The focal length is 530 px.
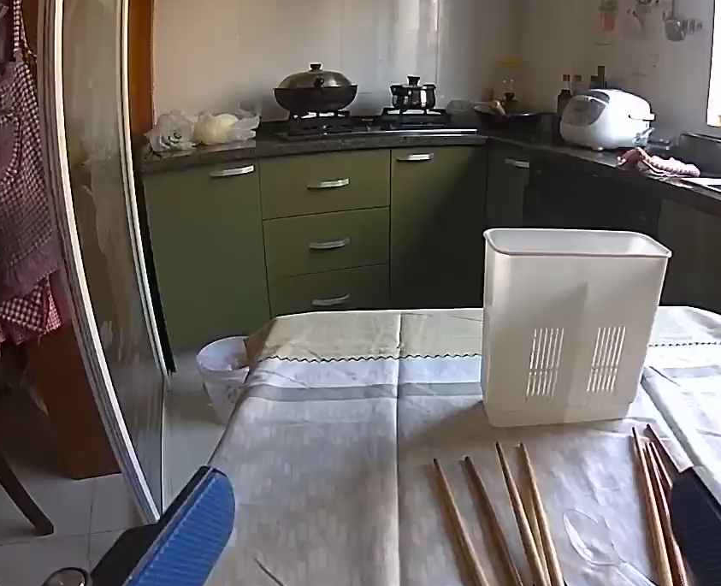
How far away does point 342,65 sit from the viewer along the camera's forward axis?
2184 millimetres

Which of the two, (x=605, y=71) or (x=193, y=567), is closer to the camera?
(x=193, y=567)

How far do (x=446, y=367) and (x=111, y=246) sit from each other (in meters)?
0.998

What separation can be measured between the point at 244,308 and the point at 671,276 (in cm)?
142.5

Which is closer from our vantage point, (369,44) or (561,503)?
(561,503)

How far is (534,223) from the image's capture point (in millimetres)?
1705

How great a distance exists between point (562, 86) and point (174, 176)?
1641 millimetres

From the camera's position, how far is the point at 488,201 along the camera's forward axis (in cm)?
198.7

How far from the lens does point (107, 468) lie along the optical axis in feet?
4.528

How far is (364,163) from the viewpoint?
1826 millimetres

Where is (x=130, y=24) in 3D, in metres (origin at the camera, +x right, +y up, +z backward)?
(-0.809, 0.900, -1.494)

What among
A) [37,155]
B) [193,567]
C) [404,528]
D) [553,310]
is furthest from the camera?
[37,155]

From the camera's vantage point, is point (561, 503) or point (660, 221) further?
point (660, 221)

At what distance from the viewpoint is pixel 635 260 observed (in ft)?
1.161

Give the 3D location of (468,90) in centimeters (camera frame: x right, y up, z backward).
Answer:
(49.0, 98.7, -237.8)

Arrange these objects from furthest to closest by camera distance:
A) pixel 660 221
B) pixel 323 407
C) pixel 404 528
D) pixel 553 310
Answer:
pixel 660 221 > pixel 323 407 > pixel 553 310 > pixel 404 528

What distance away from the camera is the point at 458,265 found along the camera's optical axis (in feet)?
6.880

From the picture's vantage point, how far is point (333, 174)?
1811 mm

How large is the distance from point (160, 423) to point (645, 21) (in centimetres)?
225.0

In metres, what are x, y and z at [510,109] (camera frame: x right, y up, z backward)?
(0.593, 0.766, -2.022)

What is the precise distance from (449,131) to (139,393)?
4.624 feet

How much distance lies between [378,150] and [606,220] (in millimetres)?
837

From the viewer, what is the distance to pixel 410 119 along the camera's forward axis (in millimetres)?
2087
